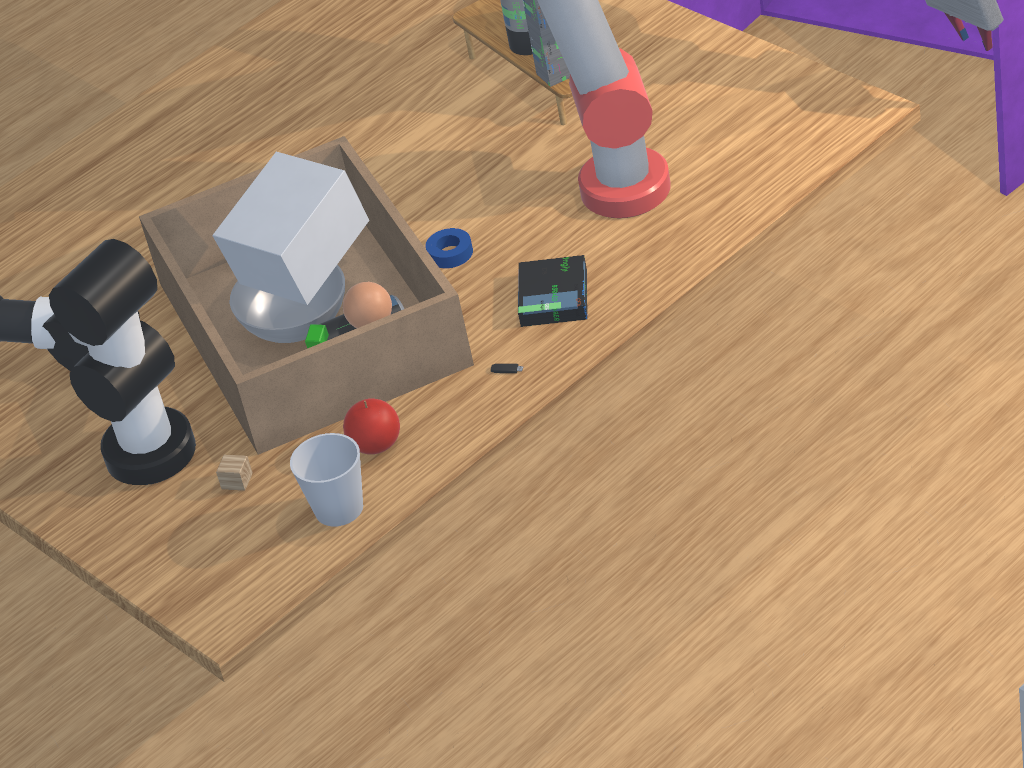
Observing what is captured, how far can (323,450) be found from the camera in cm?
330.6

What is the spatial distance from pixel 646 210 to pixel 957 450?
0.781 meters

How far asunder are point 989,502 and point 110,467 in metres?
1.379

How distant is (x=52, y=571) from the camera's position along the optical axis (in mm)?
4269

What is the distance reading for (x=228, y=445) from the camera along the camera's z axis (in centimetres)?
344.2

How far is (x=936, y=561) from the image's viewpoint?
3.986 meters

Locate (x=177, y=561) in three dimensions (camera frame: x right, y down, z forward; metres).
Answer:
(-0.406, 0.215, 3.299)

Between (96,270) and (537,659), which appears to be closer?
(96,270)

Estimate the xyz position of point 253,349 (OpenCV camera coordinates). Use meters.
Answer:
(-0.340, -0.045, 3.570)

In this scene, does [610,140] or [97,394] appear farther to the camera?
[610,140]

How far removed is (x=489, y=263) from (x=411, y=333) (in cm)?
26.1

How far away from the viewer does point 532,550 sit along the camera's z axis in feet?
13.566

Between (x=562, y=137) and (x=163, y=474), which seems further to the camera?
(x=562, y=137)

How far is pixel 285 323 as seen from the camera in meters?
3.594

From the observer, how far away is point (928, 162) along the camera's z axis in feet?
15.360

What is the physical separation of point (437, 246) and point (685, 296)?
357 mm

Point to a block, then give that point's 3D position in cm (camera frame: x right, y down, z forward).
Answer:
[316,335], at (-24.7, -6.1, 343.7)

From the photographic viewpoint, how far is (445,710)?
12.866ft
